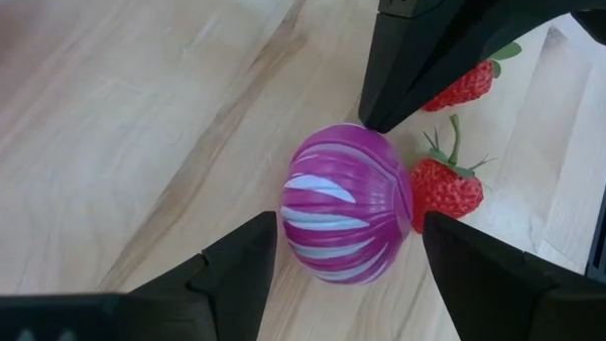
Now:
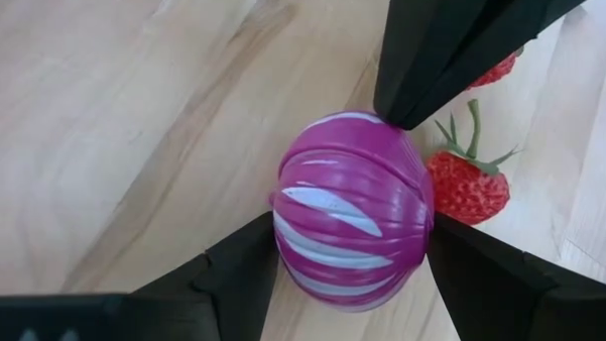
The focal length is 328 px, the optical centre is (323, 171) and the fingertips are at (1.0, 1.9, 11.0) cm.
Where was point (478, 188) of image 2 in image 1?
[454, 188]
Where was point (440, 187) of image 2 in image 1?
[424, 187]
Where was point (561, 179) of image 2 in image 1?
[538, 186]
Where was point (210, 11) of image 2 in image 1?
[236, 40]
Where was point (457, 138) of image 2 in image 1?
[440, 147]
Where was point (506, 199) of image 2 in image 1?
[480, 199]
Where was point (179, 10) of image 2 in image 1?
[212, 40]
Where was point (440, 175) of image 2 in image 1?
[423, 177]
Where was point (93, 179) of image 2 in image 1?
[142, 174]
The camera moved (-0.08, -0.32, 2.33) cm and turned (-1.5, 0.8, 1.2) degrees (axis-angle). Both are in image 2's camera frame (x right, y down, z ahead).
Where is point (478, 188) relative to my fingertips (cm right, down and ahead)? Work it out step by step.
Same point in image 1: (454, 188)
Lens distortion: small
Corrected for the turn = (454, 188) rotated by (1.5, -0.8, -1.2) degrees = (449, 177)
Shift in x = 449 - 478 = -29 px
Pixels from centre = 449 - 323 = 126 px
Depth = (focal length × move right - pixels from centre × move ahead) / shift = (328 × (-0.08) - 126 × 2.33) / (-29) = (-26.24 - 293.58) / (-29) = -319.82 / (-29) = 11.0 cm
Right of the camera = (x - centre x) × depth / focal length = (478 - 323) × 11.0 / 328 = 5.2 cm
Down from the camera = (y - centre y) × depth / focal length = (188 - 171) × 11.0 / 328 = 0.6 cm
From the fingertips = (right, down, depth) - fingertips = (5.2, 0.6, 11.0) - (1.0, 1.9, 11.0) = (4.2, -1.3, 0.0) cm
Between the fingers? maybe
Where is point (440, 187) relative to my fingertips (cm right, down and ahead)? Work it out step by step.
Same point in image 1: (424, 187)
Lens distortion: small
Corrected for the turn = (424, 187) rotated by (1.5, -0.8, -1.2) degrees = (419, 176)
Shift in x = 419 - 440 = -21 px
Pixels from centre = 419 - 323 = 96 px
Depth = (focal length × move right - pixels from centre × move ahead) / shift = (328 × (-0.08) - 96 × 2.33) / (-21) = (-26.24 - 223.68) / (-21) = -249.92 / (-21) = 11.9 cm
Right of the camera = (x - centre x) × depth / focal length = (440 - 323) × 11.9 / 328 = 4.2 cm
Down from the camera = (y - centre y) × depth / focal length = (187 - 171) × 11.9 / 328 = 0.6 cm
From the fingertips = (right, down, depth) - fingertips = (4.2, 0.6, 11.9) - (1.0, 1.9, 11.0) = (3.2, -1.3, 0.9) cm
Between the fingers? maybe
